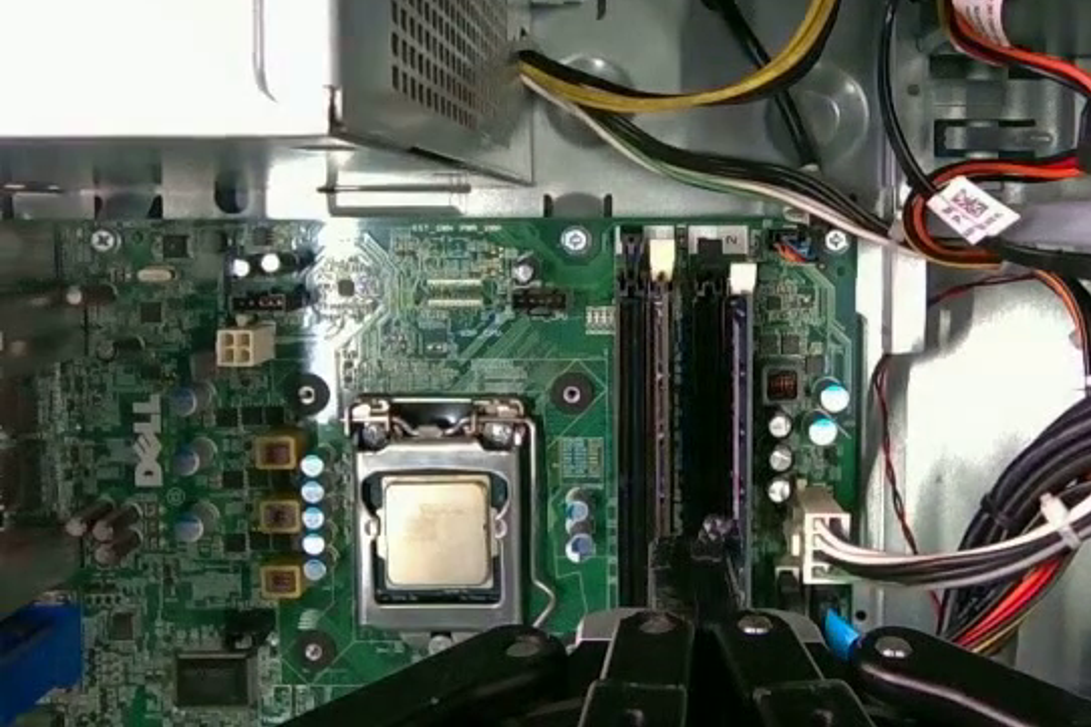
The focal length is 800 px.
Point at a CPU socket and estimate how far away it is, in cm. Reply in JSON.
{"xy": [439, 462], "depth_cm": 22.1}
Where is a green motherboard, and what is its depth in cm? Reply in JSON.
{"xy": [198, 431], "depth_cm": 22.6}
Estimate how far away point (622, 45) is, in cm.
23.3
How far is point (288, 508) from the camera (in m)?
0.221
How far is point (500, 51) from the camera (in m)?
0.181
